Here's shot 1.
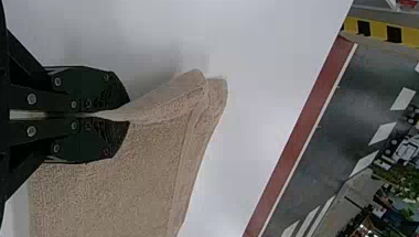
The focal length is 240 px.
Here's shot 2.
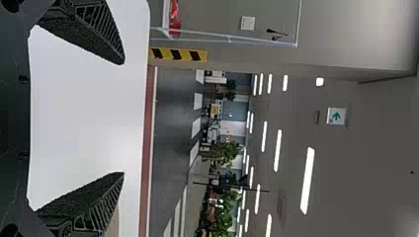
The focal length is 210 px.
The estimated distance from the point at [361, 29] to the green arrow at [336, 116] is 1.3 metres.
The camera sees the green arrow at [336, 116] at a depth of 2.9 metres.
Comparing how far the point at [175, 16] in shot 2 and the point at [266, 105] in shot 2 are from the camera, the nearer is the point at [175, 16] in shot 2.
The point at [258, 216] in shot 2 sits 7.7 metres from the camera.
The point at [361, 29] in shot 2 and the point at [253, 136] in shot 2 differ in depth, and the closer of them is the point at [361, 29] in shot 2.
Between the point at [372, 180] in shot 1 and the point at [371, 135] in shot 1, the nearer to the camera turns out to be the point at [371, 135] in shot 1.
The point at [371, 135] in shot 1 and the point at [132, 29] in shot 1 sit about 6.2 metres from each other.
